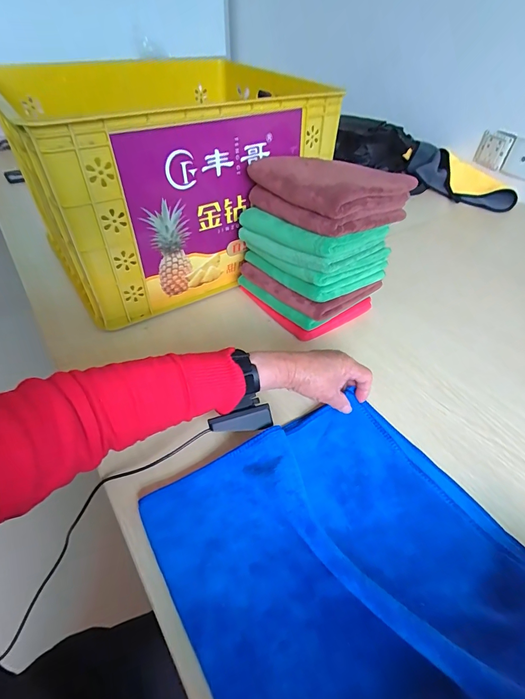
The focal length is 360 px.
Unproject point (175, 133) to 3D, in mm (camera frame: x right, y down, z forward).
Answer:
(-112, -279, 460)

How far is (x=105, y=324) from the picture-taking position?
1.849ft

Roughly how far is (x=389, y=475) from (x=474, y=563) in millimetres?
105

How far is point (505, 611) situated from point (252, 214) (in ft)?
1.781

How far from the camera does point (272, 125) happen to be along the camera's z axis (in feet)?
1.730

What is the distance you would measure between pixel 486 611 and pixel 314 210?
0.444 meters

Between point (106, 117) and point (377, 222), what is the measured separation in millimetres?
354

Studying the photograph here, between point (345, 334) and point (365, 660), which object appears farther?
point (345, 334)

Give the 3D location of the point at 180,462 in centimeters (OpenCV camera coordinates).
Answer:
(-9.2, 12.7, 40.2)

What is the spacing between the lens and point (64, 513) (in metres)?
0.437

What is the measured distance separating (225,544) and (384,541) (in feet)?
0.507

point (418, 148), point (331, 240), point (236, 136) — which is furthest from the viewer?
point (418, 148)

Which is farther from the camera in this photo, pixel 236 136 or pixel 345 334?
pixel 345 334

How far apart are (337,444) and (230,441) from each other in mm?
127

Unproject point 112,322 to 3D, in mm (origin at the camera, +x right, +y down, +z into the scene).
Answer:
(-235, -43, 565)

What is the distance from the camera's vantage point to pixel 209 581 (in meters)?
0.317

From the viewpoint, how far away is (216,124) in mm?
482

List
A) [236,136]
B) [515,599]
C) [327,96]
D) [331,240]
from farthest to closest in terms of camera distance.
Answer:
1. [327,96]
2. [236,136]
3. [331,240]
4. [515,599]

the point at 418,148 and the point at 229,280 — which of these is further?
the point at 418,148

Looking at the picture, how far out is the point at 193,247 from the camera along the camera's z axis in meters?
0.552

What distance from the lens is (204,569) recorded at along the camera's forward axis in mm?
324

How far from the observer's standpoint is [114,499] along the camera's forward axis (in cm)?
37.9

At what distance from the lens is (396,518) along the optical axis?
1.176ft
